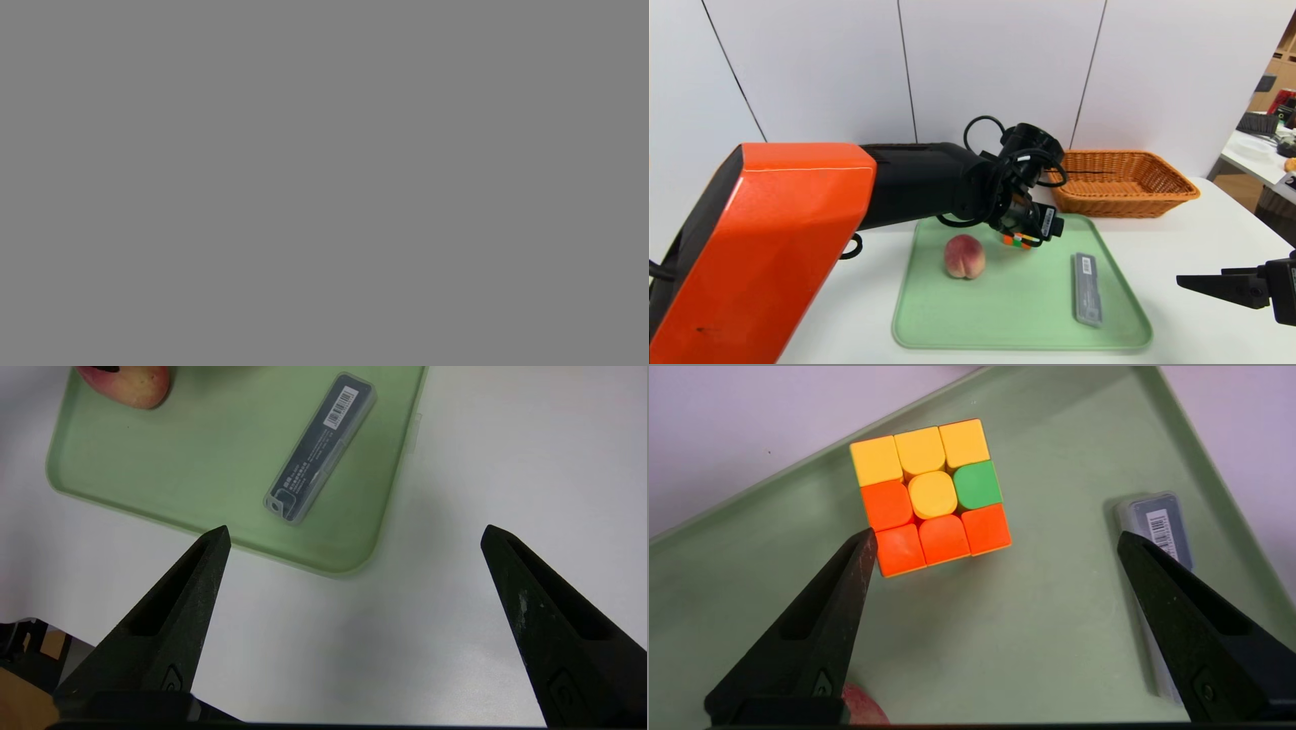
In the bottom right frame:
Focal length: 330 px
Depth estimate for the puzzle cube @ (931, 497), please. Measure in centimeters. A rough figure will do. I'd say 13 centimeters.
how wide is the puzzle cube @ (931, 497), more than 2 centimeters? yep
